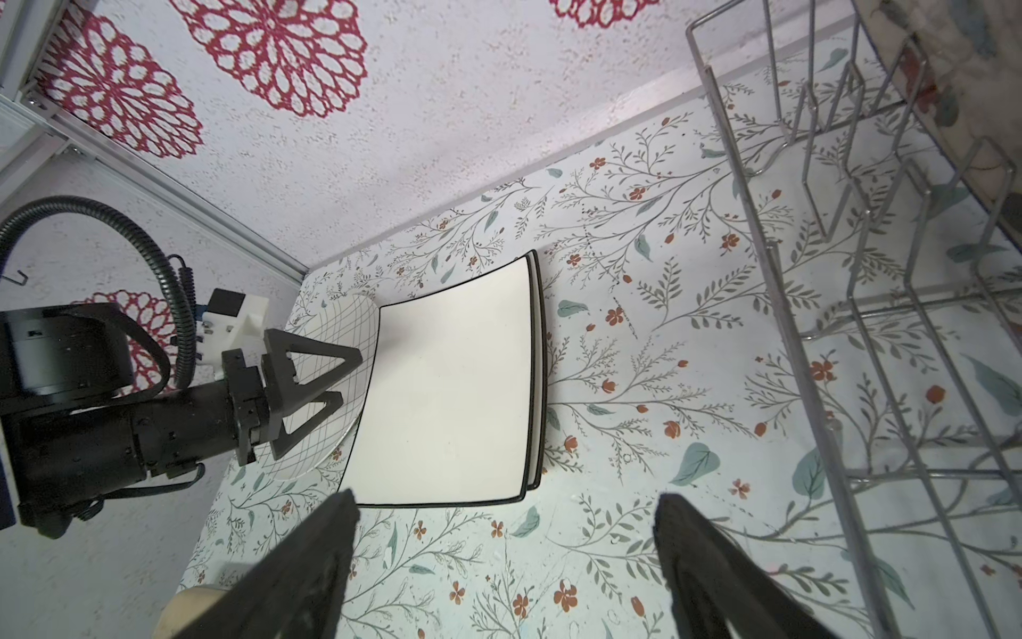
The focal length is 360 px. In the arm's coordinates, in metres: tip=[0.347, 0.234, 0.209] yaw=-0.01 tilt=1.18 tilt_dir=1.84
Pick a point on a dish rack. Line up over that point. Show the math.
Dish rack: at (910, 176)
Going straight down, the gripper lands at: (673, 555)
Offset right in the picture ~ 0.213 m
Offset up in the picture ~ 0.198 m
Picture right, in the arm's axes = (cos(yaw), sin(yaw)) = (cos(-0.01), sin(-0.01)) = (1.000, -0.010)
Picture up, in the arm's axes = (-sin(yaw), cos(yaw)) = (0.010, 1.000)
Move = offset right * picture right + offset up * picture up = 0.213 * (1.000, -0.010) + 0.198 * (0.010, 1.000) = (0.215, 0.196) m
New position = tip + move = (0.347, 0.234) + (0.215, 0.196) = (0.562, 0.430) m
Length of the move = sqrt(0.215**2 + 0.196**2) = 0.291 m
Lined up before the move (within 0.02 m)? 0.291 >= 0.02, so no
